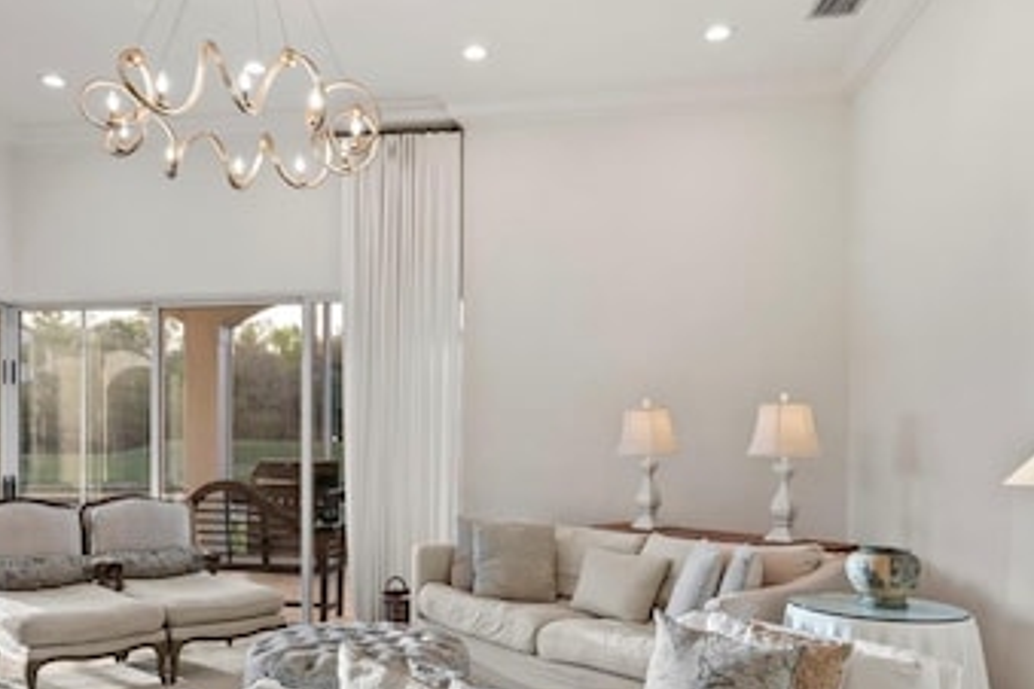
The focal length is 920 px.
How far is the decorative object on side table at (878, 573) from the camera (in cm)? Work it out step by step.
Opposite edges: (845, 572), (921, 572)
Actual size ≈ 27.0 cm
Size in pixels = 921 - 845 = 76 px
Depth = focal length × actual size / size in pixels = 920 × 27.0 / 76 = 326.8 cm
